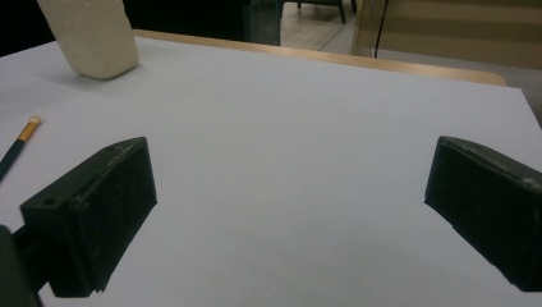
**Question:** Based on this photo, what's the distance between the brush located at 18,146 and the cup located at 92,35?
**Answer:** 0.173 metres.

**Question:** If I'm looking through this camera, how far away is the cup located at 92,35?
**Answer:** 0.363 metres.

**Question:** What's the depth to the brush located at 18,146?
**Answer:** 0.277 metres.

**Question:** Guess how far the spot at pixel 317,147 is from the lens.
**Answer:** 0.268 metres.

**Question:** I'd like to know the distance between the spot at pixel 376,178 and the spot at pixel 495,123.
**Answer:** 0.162 metres.

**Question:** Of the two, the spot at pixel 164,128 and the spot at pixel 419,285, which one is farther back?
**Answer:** The spot at pixel 164,128.

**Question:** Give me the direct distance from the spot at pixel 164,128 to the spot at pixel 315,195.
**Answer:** 0.183 metres.

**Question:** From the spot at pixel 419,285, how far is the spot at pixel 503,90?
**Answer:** 0.311 metres.

